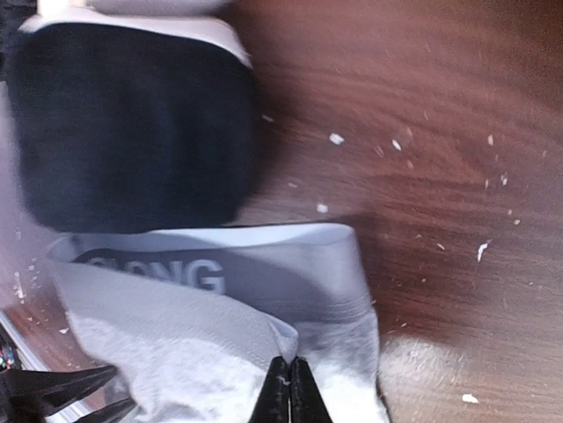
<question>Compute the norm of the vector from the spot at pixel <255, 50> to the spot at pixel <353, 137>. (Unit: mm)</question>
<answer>Approx. 54 mm.</answer>
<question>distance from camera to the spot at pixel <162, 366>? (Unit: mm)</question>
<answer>Approx. 140 mm.</answer>
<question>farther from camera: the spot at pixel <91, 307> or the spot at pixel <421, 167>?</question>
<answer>The spot at pixel <91, 307>.</answer>
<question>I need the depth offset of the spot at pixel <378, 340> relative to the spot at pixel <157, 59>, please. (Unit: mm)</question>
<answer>Approx. 34 mm.</answer>
